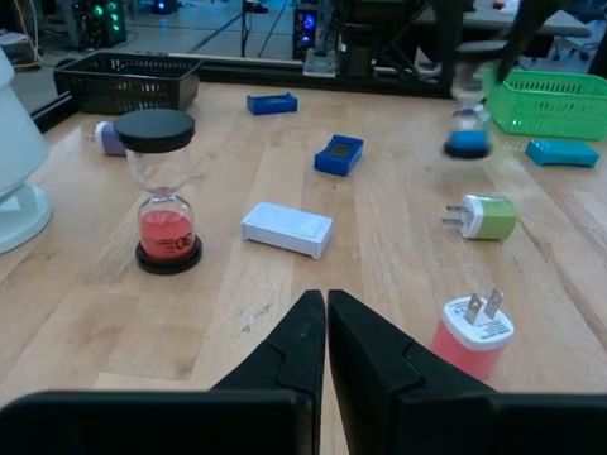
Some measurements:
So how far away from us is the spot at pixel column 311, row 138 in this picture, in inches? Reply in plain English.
It's roughly 18.8 inches from the lens.
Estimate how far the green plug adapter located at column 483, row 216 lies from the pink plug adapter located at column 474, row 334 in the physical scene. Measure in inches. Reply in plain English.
That's roughly 5.4 inches.
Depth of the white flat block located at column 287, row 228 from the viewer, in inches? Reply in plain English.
About 11.6 inches.
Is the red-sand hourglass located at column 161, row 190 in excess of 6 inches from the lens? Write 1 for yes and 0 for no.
1
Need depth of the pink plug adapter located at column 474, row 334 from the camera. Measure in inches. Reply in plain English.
Maybe 7.9 inches.
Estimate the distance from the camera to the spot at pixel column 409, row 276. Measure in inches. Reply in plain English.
Roughly 11.2 inches.
